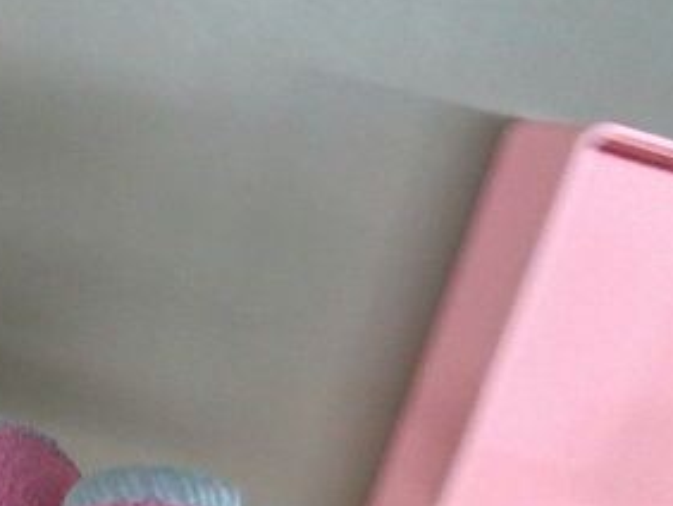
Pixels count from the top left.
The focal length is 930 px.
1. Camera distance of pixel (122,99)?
~18.7 inches
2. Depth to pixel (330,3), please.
~19.2 inches
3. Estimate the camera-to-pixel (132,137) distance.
~18.9 inches
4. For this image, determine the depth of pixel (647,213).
~21.8 inches
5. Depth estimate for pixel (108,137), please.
~18.8 inches
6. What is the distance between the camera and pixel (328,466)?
~21.9 inches
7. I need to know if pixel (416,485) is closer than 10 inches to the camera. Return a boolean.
false
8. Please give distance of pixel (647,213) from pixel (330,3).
~8.6 inches
